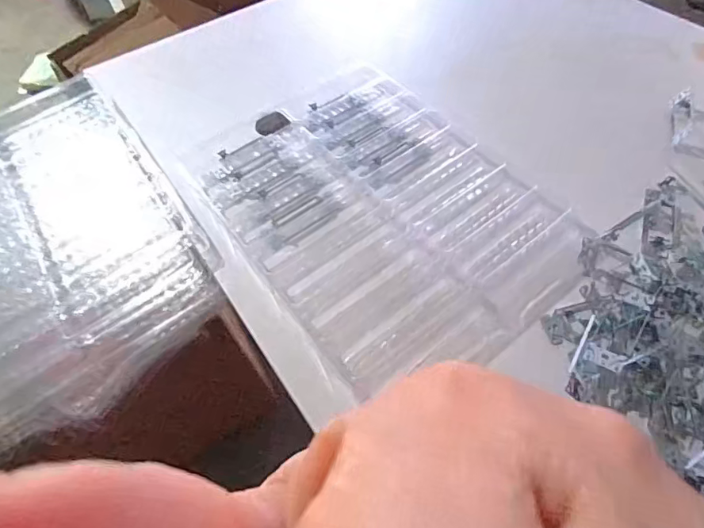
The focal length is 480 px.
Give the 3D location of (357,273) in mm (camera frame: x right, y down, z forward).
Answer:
(9, 10, 560)

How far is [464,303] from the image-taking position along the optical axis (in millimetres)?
519

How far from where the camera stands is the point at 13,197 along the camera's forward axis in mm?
694

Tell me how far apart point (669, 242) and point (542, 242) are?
0.462ft

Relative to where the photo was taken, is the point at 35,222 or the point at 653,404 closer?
the point at 653,404

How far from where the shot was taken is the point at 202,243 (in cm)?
61.1

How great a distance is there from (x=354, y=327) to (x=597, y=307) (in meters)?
0.256

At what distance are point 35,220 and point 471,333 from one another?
1.931 feet

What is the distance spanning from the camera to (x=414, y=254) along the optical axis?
21.91 inches

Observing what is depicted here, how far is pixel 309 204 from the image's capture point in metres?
0.624

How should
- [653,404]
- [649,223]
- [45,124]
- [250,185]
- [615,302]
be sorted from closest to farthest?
[653,404] < [615,302] < [649,223] < [250,185] < [45,124]

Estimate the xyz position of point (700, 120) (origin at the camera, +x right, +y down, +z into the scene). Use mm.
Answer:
(502, -205, 636)

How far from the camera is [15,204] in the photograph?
69.0 cm

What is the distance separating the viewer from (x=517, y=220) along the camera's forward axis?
1.877 ft

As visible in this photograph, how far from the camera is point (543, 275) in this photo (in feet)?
1.735

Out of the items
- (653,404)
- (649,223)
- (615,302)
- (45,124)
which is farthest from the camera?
(45,124)

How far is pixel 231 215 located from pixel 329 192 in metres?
0.129

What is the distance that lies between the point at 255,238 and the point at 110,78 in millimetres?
430

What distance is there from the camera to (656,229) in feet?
1.815

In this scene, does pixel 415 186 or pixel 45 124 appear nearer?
pixel 415 186

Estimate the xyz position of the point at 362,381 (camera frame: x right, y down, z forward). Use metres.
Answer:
(0.012, 0.116, 0.482)

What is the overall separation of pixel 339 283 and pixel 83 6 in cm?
212.0

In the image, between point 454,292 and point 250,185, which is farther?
point 250,185
